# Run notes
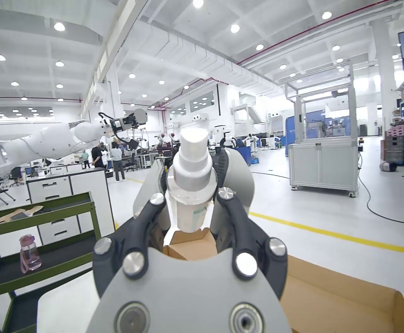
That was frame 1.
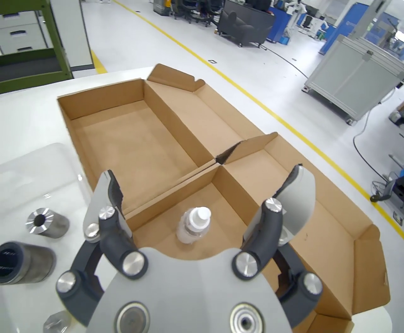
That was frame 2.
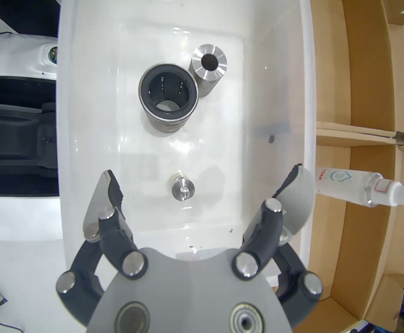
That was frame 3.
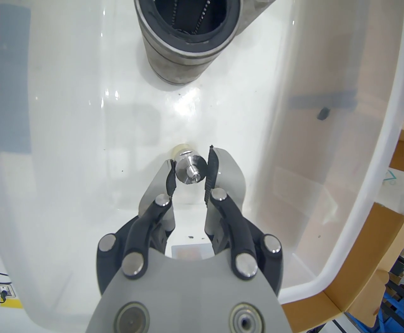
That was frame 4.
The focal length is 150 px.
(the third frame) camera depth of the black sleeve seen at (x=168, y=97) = 0.18 m
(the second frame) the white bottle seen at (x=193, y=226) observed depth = 0.18 m
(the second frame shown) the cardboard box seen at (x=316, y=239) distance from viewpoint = 0.26 m
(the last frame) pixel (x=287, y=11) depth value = 0.13 m
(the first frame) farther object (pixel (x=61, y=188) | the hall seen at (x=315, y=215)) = the hall seen at (x=315, y=215)
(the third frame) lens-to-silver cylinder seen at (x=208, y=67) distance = 0.16 m
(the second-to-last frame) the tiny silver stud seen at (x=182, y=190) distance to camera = 0.16 m
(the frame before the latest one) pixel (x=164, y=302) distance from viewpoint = 0.05 m
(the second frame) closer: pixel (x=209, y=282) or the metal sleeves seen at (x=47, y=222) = pixel (x=209, y=282)
